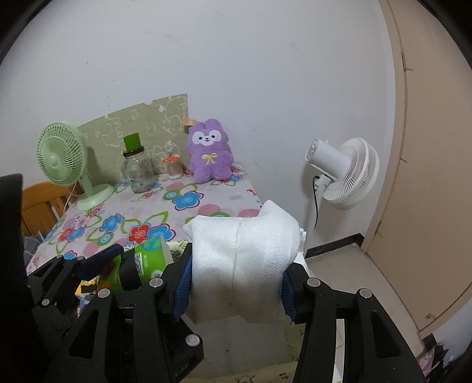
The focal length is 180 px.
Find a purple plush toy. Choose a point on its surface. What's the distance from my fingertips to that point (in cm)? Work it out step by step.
Where the fingertips would meet: at (236, 252), depth ≈ 12.9 cm
Purple plush toy: at (212, 160), depth ≈ 52.4 cm
Forward = object depth - fingertip depth = 52.4 - 12.9 = 39.5 cm
Right of the fingertips ≈ -6.7 cm
Down from the fingertips ≈ -16.0 cm
Straight-line distance = √(forward² + right² + down²) = √(39.5² + (-6.7)² + (-16.0)²) = 43.1 cm
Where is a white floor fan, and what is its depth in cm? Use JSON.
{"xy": [350, 168], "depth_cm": 53.1}
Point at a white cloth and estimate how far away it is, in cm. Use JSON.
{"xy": [241, 258], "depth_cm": 9.2}
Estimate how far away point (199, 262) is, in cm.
9.5
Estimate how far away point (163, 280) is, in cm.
7.5
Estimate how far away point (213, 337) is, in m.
0.171
